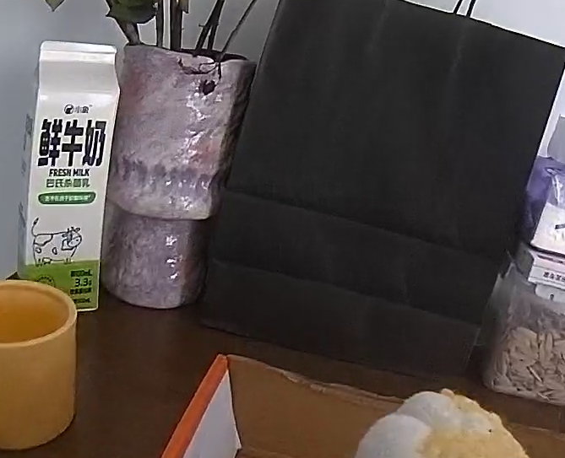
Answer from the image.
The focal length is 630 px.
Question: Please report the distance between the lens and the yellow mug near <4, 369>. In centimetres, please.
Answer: Around 34.2 centimeters.

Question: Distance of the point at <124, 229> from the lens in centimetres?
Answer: Its depth is about 59.0 centimeters.

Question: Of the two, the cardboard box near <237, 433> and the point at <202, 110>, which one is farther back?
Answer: That would be the point at <202, 110>.

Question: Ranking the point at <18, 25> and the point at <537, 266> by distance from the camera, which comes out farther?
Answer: It's the point at <18, 25>.

